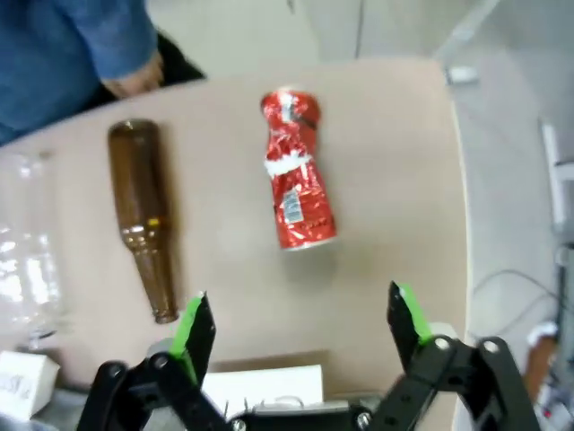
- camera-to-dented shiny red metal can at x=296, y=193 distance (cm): 26
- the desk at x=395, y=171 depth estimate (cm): 30
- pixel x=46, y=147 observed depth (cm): 33
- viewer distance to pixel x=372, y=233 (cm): 30
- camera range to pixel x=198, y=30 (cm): 113
